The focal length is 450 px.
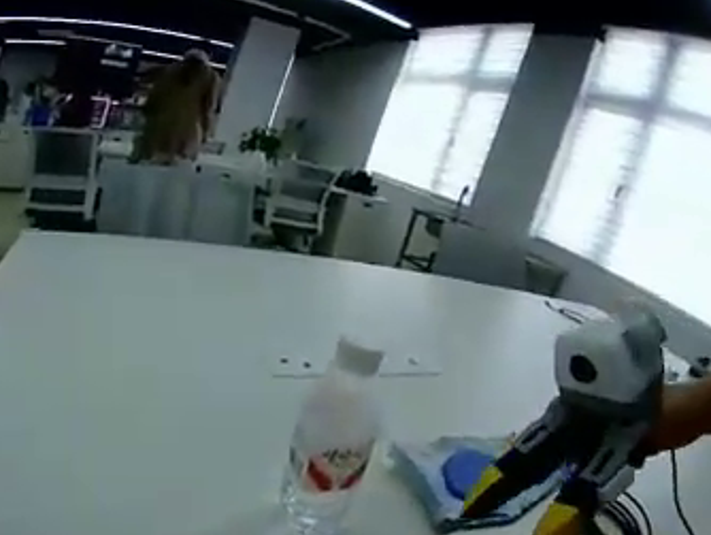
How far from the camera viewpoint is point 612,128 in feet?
8.53

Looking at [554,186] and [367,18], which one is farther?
[367,18]

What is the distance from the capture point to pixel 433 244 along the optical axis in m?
3.49

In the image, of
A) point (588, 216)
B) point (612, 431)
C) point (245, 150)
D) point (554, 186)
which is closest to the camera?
point (612, 431)

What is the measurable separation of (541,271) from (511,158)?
1069mm

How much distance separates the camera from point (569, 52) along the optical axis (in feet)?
9.50

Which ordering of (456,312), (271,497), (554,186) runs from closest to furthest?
(271,497) < (456,312) < (554,186)

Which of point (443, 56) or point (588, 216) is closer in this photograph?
point (588, 216)

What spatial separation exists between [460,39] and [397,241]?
7.173 feet

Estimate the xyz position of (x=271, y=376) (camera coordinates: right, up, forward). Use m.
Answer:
(-0.110, -0.137, 0.561)

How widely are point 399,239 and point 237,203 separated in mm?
2830

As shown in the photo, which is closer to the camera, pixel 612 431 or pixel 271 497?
pixel 612 431

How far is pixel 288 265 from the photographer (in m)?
1.08

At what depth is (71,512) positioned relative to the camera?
0.859 feet

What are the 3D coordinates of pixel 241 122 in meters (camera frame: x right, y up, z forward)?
(-1.589, 2.046, 5.893)

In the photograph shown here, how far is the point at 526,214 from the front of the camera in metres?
3.07

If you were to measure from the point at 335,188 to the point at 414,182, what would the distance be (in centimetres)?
95.7

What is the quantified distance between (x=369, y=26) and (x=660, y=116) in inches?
154.41

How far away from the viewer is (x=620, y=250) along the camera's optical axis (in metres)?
2.46

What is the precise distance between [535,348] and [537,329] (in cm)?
20.3

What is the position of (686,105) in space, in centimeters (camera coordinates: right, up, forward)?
(198.8, 115.5, 213.4)

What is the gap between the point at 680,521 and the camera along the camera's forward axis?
0.44 meters

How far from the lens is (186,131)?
2506 millimetres
